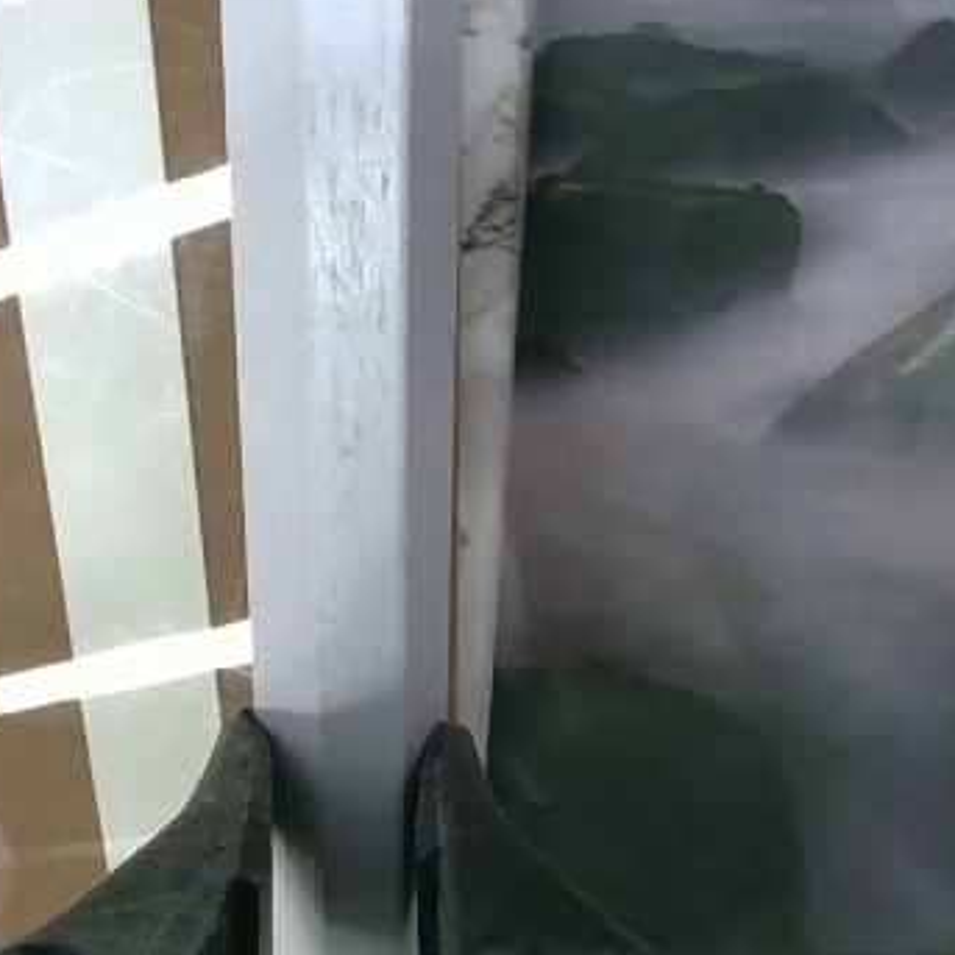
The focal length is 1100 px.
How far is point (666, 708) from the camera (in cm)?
17.4
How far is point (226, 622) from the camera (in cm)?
17.7
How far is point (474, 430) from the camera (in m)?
0.163
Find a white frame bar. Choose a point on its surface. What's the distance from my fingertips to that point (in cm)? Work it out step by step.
Where the fingertips would meet: at (369, 752), depth ≈ 14.9 cm
White frame bar: at (338, 18), depth ≈ 10.7 cm
Forward = object depth - fingertip depth = 10.7 - 14.9 = -4.2 cm
Right of the fingertips ≈ -0.1 cm
Down from the fingertips ≈ -7.8 cm
Distance = √(forward² + right² + down²) = √((-4.2)² + (-0.1)² + (-7.8)²) = 8.9 cm
